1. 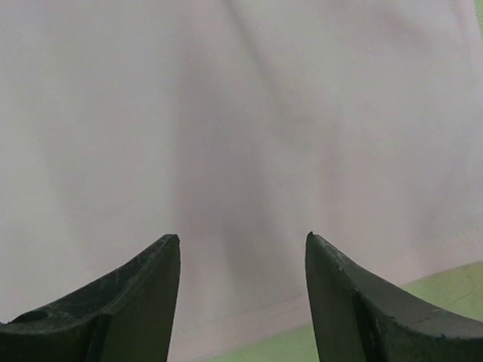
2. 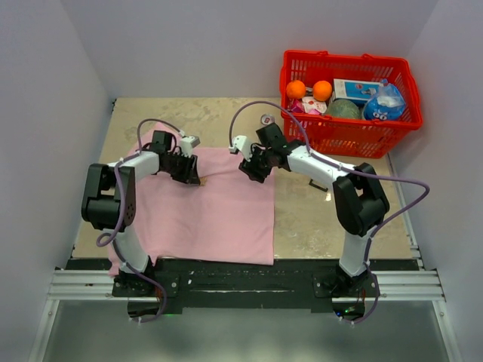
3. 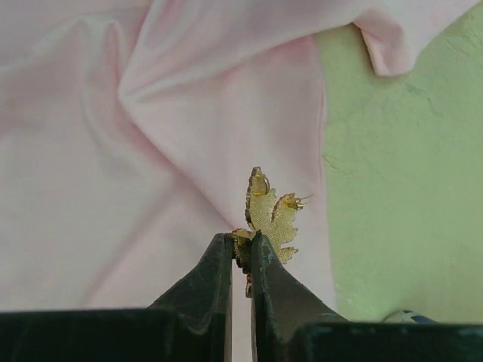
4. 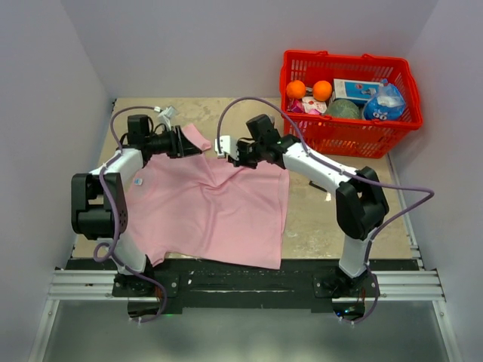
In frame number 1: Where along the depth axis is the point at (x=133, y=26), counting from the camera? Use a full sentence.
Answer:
Seen from the camera, the point at (x=133, y=26) lies at a depth of 18.6 cm.
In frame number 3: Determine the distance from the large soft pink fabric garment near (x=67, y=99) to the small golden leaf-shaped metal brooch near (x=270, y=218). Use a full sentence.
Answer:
Measured in 3D, the distance from the large soft pink fabric garment near (x=67, y=99) to the small golden leaf-shaped metal brooch near (x=270, y=218) is 15.3 cm.
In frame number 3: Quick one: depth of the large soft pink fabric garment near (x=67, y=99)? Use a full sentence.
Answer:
The camera sees the large soft pink fabric garment near (x=67, y=99) at a depth of 23.5 cm.
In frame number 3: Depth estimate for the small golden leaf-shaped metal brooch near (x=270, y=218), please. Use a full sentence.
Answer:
The distance from the camera to the small golden leaf-shaped metal brooch near (x=270, y=218) is 15.3 cm.
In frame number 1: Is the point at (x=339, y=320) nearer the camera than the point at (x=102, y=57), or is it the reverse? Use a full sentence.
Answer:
Checking the point at (x=339, y=320) against the point at (x=102, y=57), the one with less depth is the point at (x=339, y=320).
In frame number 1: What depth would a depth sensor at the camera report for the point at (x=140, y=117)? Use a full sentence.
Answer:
The camera's distance to the point at (x=140, y=117) comes out to 19.4 cm.
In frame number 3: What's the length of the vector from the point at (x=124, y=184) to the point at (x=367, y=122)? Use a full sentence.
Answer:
A straight line from the point at (x=124, y=184) to the point at (x=367, y=122) would be 18.3 cm long.
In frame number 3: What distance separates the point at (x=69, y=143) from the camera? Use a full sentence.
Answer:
The point at (x=69, y=143) lies at roughly 23.6 cm from the camera.
